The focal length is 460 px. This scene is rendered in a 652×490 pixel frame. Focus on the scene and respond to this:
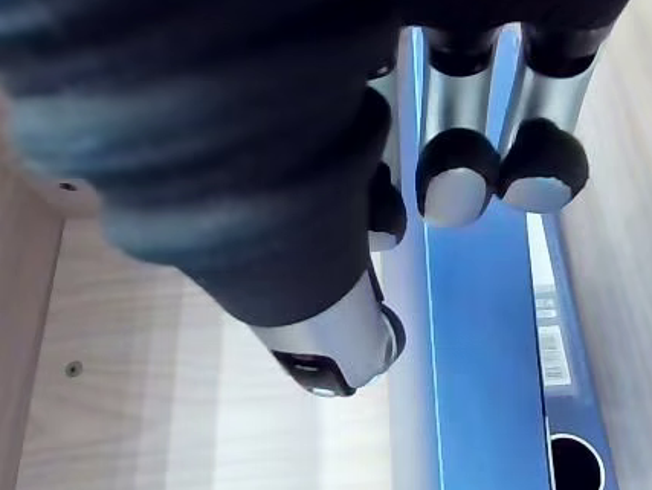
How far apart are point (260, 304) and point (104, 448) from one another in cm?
38.0

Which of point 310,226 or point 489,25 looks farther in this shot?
point 489,25

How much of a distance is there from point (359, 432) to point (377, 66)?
1.199ft

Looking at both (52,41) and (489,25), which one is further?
(489,25)

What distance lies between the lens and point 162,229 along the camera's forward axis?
7.2 cm

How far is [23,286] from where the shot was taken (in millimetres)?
420

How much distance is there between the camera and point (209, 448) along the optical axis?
15.04 inches

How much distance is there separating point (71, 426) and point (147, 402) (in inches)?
2.48

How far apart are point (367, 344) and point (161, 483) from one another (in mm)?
347

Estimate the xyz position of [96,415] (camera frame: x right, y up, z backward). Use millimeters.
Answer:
(-190, -144, -399)

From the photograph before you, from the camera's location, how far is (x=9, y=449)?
1.244 ft

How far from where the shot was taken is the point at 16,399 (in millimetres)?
393

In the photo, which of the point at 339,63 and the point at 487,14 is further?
the point at 487,14

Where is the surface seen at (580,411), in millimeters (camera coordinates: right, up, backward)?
(117, -76, -194)

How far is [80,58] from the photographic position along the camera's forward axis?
0.054 m

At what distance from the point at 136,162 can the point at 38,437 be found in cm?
43.3

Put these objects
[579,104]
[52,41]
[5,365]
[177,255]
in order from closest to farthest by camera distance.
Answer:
[52,41] < [177,255] < [579,104] < [5,365]

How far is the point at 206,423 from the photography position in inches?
15.34

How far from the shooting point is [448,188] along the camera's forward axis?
11.0cm

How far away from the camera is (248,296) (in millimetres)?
82

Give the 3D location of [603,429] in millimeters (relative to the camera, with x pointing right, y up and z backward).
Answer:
(125, -84, -190)

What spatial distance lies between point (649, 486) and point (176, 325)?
37.0cm

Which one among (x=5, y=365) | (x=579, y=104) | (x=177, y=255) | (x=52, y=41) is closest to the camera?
(x=52, y=41)
